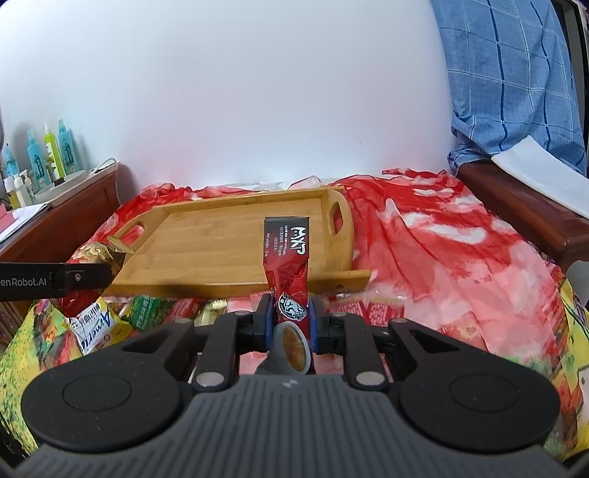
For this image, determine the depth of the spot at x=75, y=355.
~8.9 inches
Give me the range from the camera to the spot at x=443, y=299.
~9.6 inches
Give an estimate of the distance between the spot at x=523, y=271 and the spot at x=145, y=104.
~35.8 inches
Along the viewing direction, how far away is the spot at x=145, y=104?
~25.0 inches
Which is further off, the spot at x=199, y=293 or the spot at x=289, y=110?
the spot at x=289, y=110
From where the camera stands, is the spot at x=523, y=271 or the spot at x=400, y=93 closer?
the spot at x=523, y=271
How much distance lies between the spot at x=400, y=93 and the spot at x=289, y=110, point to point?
~11.3 inches
